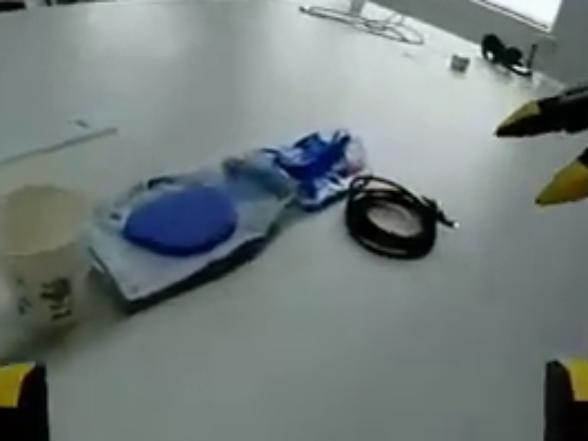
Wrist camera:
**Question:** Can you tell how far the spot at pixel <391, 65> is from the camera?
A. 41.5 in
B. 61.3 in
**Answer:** A.

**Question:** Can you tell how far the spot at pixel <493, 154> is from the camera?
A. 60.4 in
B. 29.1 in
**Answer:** B.

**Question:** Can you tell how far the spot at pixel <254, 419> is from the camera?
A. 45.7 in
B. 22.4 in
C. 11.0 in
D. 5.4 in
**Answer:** C.

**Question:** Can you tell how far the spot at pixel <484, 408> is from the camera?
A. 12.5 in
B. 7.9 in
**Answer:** A.

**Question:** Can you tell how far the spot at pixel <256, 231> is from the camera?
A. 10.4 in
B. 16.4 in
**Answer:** B.

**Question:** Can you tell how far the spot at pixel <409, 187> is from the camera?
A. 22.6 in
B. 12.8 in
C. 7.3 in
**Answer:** A.

